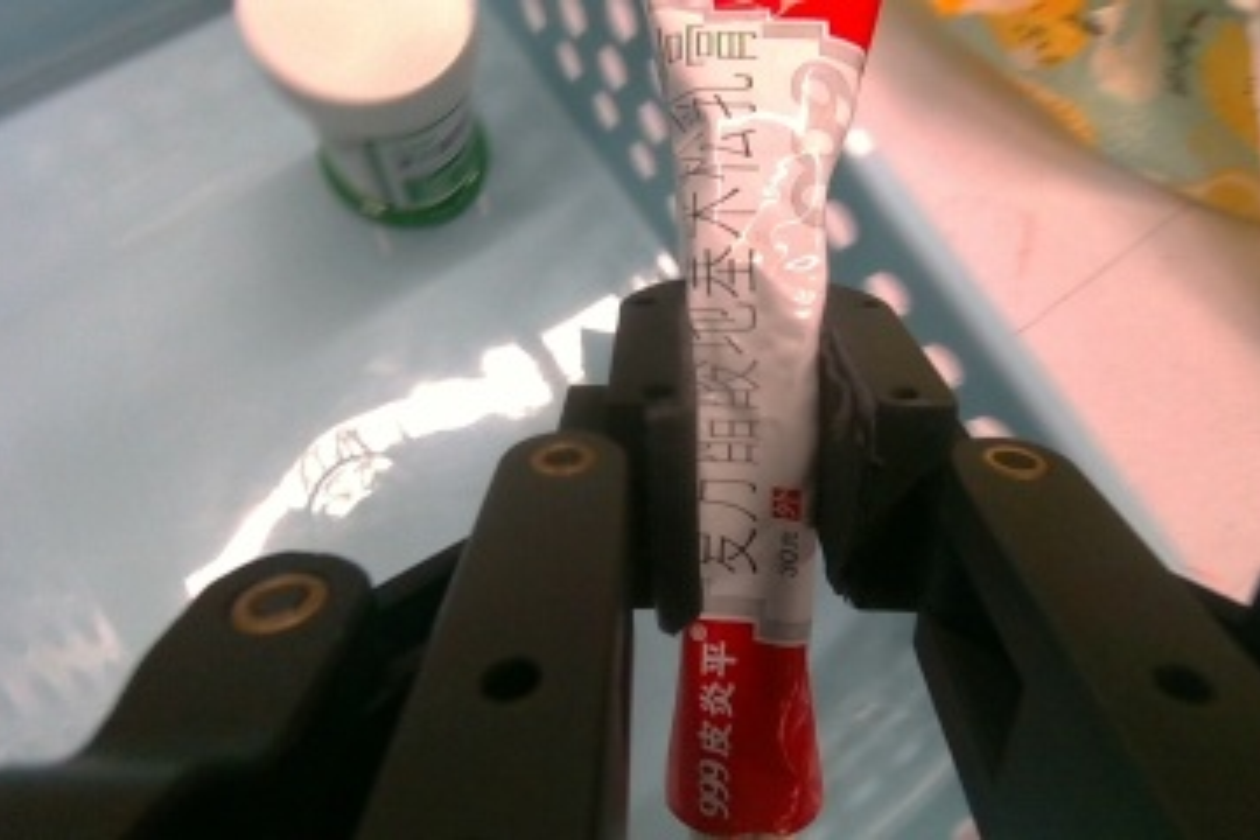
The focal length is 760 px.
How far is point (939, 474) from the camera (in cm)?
8.1
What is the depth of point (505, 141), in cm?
19.3
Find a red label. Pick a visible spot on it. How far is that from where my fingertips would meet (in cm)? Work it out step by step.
Where the fingertips would meet: at (729, 387), depth ≈ 10.8 cm
Red label: at (743, 754), depth ≈ 9.3 cm
Forward = object depth - fingertip depth = 9.3 - 10.8 = -1.5 cm
Right of the fingertips ≈ 0.1 cm
Down from the fingertips ≈ 4.6 cm
Total distance = sqrt(forward^2 + right^2 + down^2) = sqrt((-1.5)^2 + 0.1^2 + 4.6^2) = 4.8 cm
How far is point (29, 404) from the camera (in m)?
0.167
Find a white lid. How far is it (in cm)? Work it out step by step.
Pixel: (369, 61)
Opposite edges: (267, 68), (470, 68)
Span in the image = 470 - 267 = 203 px
True span ≈ 3.4 cm
Depth = focal length * true span / span in the image = 760 * 3.4 / 203 = 12.7 cm
